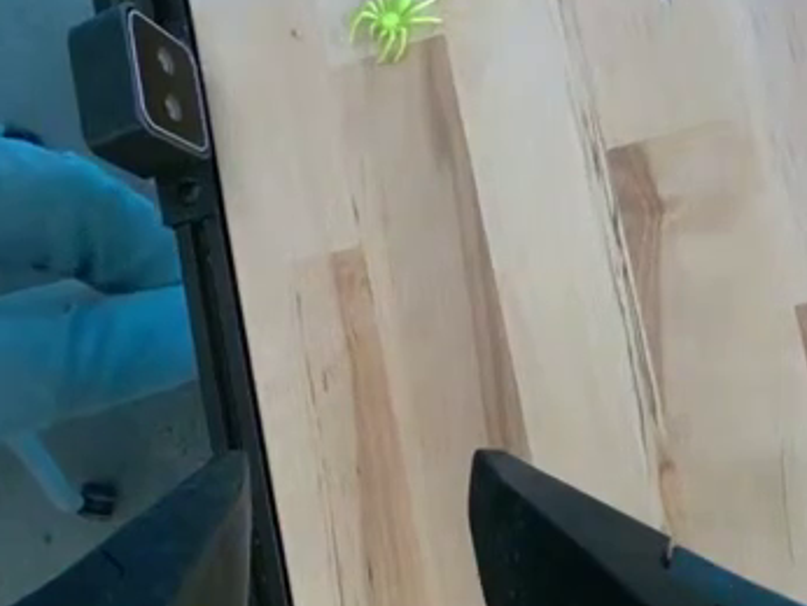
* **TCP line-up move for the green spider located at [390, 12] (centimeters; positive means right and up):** (+2.3, +7.5)
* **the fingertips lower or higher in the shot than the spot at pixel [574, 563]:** higher
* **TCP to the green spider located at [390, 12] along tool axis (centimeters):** 21.0
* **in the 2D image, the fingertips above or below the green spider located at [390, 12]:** below
